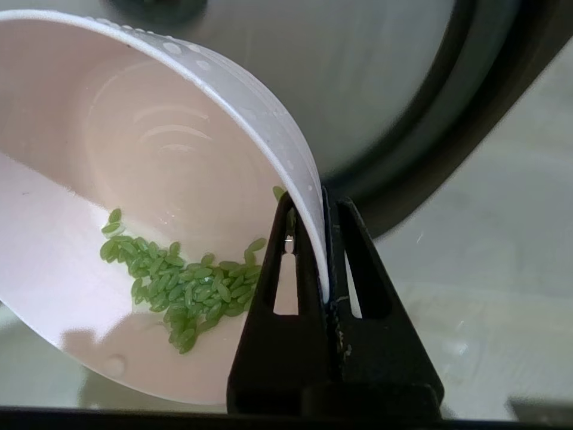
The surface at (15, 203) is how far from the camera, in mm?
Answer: 165mm
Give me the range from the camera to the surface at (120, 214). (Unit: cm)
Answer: 19.1cm
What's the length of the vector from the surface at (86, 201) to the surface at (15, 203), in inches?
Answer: 1.2in
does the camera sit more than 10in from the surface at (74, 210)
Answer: No
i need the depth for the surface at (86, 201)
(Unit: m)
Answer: 0.184m
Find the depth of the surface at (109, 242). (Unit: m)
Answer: 0.192m
